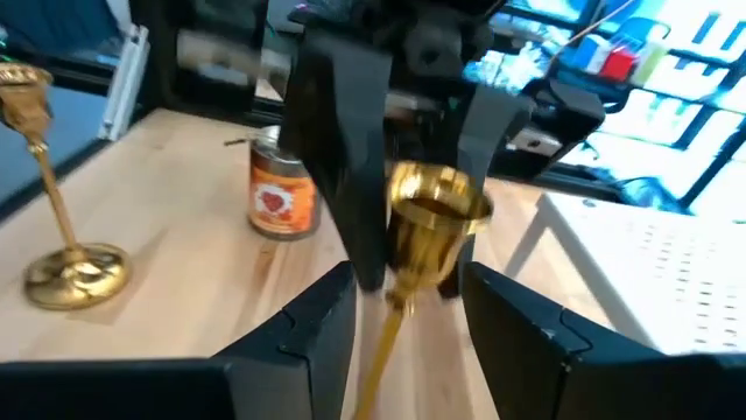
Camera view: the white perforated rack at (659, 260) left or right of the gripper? Going by the photo, right.
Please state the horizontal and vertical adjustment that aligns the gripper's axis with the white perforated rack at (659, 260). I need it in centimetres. The sideways and vertical offset from the gripper's axis to the white perforated rack at (659, 260) is 14.5 centimetres right and 4.4 centimetres down.
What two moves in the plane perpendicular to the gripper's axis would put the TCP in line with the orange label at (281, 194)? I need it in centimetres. To center the orange label at (281, 194) on the tool axis, the gripper moves 10.2 centimetres left and 5.3 centimetres down.
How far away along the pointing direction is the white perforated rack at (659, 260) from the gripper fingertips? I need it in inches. Approximately 3.6 inches.
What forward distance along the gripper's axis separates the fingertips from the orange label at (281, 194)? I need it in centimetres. 23.5 centimetres along the approach axis.
